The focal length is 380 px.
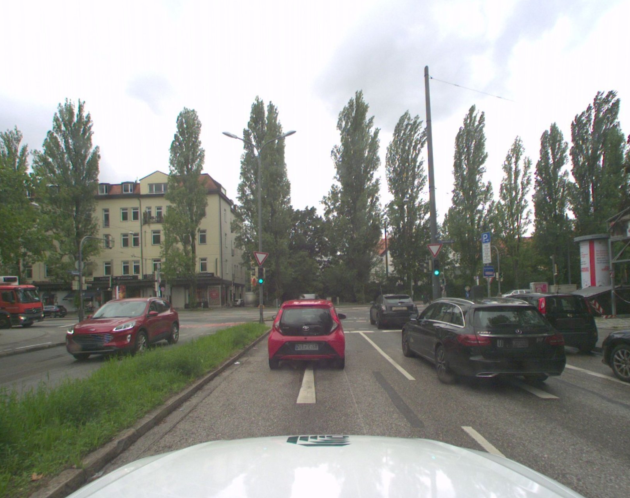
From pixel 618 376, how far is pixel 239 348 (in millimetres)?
7983

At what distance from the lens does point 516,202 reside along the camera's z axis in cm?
5774

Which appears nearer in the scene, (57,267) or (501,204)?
(57,267)

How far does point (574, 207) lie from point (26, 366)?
67.8 meters

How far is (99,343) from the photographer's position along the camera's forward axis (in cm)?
989

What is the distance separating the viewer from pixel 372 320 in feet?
61.4

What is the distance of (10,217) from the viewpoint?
16010 millimetres

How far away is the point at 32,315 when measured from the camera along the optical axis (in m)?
26.8

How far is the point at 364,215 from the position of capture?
4784 centimetres

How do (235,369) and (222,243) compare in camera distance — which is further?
(222,243)

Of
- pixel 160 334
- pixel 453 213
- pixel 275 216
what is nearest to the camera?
pixel 160 334

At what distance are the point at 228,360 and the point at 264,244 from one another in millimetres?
44266

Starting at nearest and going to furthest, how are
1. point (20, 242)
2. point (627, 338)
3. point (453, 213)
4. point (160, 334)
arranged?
point (627, 338) < point (160, 334) < point (20, 242) < point (453, 213)

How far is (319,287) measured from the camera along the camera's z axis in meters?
59.5

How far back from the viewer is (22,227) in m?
15.0

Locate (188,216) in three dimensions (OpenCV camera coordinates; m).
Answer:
(-16.80, -4.10, 51.01)

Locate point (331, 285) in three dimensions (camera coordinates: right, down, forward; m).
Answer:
(2.54, 5.64, 57.86)

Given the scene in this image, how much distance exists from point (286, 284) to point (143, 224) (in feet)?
80.4

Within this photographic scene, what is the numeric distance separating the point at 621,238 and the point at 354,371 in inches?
571

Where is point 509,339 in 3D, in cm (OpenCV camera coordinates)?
(292, 135, 561)

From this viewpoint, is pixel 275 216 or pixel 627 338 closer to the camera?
pixel 627 338

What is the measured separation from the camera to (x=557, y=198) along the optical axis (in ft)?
193

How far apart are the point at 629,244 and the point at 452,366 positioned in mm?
14107
